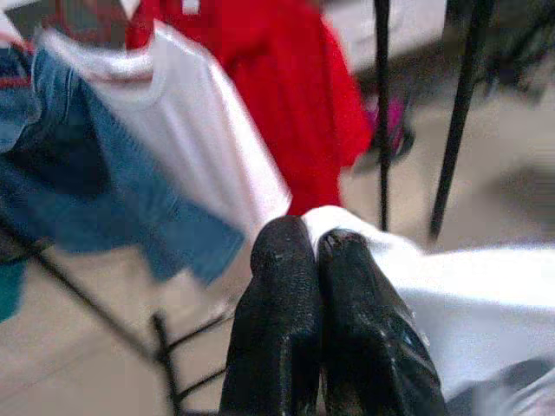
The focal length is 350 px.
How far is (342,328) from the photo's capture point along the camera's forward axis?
61mm

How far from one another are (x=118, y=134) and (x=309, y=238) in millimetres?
371

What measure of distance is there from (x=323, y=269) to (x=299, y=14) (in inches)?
16.79

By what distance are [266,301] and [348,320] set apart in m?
0.015

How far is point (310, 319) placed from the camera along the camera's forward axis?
61mm

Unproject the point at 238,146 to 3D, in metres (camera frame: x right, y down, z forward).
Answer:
(-0.053, -0.083, 0.461)

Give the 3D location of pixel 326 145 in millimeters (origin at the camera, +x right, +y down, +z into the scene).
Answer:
(71, -98, 535)

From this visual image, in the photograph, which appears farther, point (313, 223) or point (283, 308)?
point (313, 223)

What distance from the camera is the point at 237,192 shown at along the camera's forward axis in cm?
52.2

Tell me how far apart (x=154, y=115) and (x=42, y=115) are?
0.498 feet

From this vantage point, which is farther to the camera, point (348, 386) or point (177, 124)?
point (177, 124)

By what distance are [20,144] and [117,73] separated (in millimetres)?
152

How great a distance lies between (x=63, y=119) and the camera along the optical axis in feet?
1.210

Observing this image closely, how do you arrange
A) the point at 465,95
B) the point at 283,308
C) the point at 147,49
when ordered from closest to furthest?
the point at 283,308, the point at 147,49, the point at 465,95

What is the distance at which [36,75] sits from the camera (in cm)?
34.7

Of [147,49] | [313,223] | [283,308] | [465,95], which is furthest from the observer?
[465,95]

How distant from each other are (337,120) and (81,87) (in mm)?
314

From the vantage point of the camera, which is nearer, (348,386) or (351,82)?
(348,386)

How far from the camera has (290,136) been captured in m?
0.542

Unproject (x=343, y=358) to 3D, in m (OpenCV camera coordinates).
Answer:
(0.011, 0.026, 0.062)

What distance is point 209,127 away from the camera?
1.520 feet

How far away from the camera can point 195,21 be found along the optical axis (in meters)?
0.461

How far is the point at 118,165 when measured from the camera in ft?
1.329
